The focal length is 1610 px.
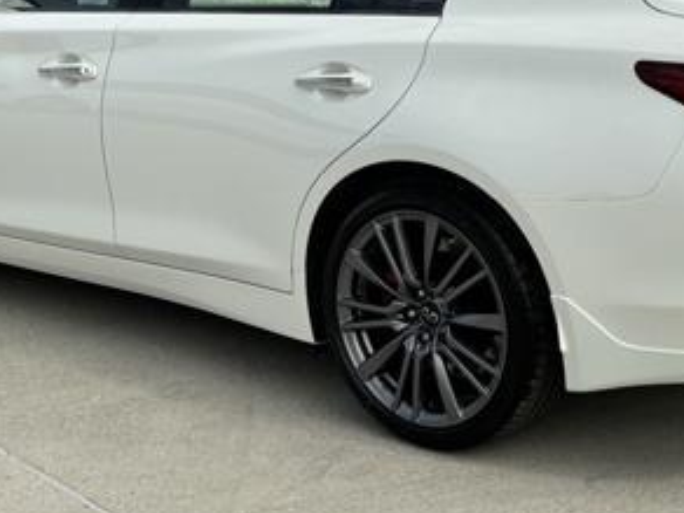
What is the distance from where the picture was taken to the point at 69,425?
455 cm

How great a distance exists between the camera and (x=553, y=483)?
403 cm

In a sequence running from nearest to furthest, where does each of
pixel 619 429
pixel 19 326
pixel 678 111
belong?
pixel 678 111
pixel 619 429
pixel 19 326

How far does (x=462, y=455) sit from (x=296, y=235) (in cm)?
73

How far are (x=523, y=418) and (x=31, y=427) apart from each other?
1.40m

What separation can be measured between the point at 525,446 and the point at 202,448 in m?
0.86

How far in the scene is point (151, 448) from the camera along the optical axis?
14.3 feet

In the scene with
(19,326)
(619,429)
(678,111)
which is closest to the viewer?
(678,111)

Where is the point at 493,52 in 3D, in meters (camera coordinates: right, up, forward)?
(0.37, 0.50, 3.92)

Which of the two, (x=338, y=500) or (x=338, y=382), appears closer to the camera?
(x=338, y=500)

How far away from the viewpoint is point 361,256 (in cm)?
424

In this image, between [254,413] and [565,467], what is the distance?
3.12 feet

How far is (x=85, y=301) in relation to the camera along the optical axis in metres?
5.71

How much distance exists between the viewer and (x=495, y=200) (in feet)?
12.7

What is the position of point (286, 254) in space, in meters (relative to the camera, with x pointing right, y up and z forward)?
(-0.15, 0.01, 4.40)

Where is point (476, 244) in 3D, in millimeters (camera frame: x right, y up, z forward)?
(330, 29, 3955)

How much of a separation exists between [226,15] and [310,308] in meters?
0.87

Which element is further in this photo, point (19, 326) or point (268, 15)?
point (19, 326)

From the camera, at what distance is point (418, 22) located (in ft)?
13.5

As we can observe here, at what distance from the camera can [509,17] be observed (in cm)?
396

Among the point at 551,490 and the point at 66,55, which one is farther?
the point at 66,55

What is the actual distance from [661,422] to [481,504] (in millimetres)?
737

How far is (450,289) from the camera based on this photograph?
4096 mm
